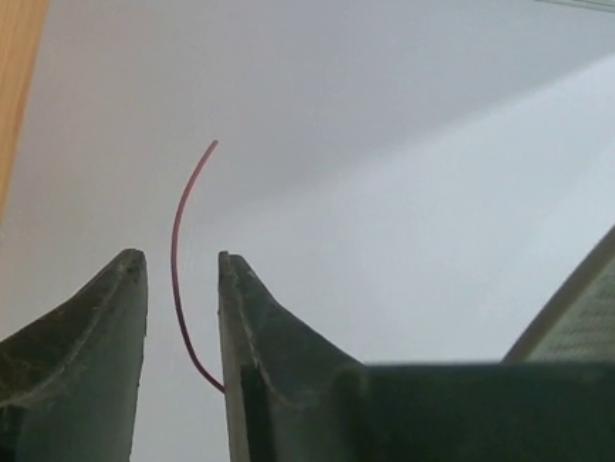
[request] Estimate how far from the lens point x=210, y=248 is.
A) 76 centimetres
B) 289 centimetres
C) 185 centimetres
D) 118 centimetres
[reply] A
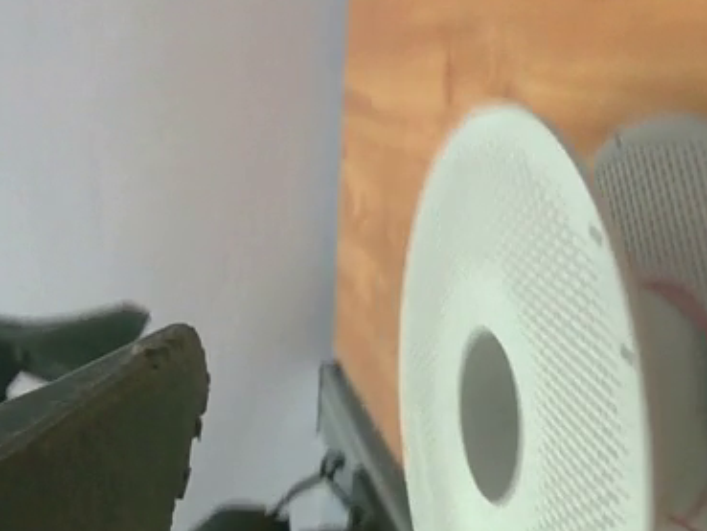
[request] Estimate how far from the lens point x=688, y=278 is.
A) 47 centimetres
B) 26 centimetres
[reply] B
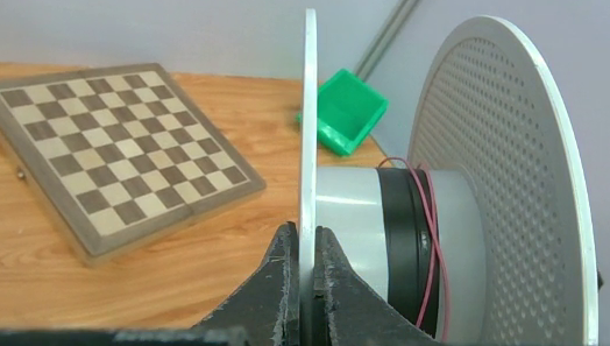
[request] Estimate how far from the lens point x=331, y=110 is.
A) 62 centimetres
B) 39 centimetres
C) 99 centimetres
[reply] C
